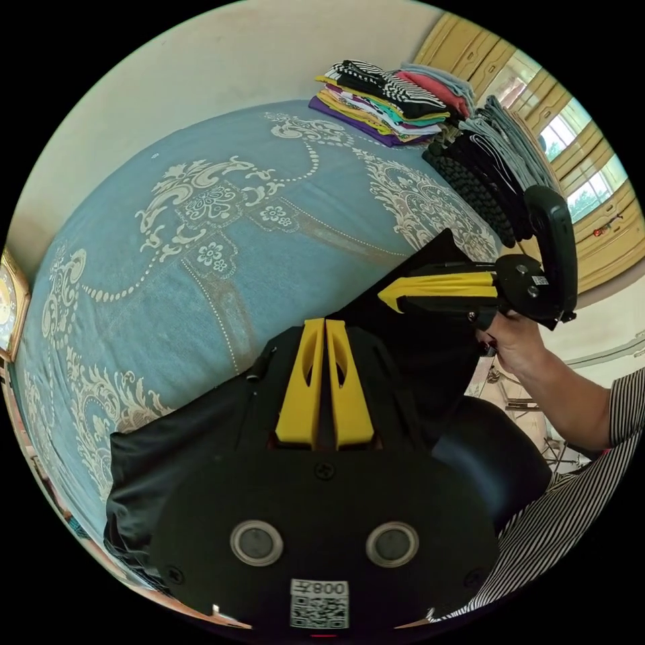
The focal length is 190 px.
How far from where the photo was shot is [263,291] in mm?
230

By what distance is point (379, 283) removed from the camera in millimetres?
263

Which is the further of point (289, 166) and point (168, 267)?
point (289, 166)

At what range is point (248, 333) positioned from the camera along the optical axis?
0.215m

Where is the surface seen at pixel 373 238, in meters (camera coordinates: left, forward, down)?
(-0.078, 0.284, -0.151)

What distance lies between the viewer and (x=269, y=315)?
0.737ft

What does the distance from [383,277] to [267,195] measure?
0.786ft

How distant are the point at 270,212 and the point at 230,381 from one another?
0.253 meters

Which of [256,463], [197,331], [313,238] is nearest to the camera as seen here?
[256,463]

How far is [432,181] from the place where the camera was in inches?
15.33

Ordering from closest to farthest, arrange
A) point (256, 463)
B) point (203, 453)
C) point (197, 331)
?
point (256, 463) < point (203, 453) < point (197, 331)

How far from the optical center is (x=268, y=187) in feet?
0.887

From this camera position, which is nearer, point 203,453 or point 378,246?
point 203,453

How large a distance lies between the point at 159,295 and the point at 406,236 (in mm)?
410

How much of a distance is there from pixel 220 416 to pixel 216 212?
0.975 feet

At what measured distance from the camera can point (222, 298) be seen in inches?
8.54

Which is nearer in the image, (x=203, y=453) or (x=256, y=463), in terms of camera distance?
(x=256, y=463)

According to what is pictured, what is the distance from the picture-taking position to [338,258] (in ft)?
0.858

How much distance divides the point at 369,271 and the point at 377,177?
26.7 cm

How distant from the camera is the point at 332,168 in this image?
0.314 m

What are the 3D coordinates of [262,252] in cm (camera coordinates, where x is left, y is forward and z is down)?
(8.8, 24.1, -10.8)

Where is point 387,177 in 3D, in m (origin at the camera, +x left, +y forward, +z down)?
(-0.144, 0.342, -0.357)

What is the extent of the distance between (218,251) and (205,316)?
95mm
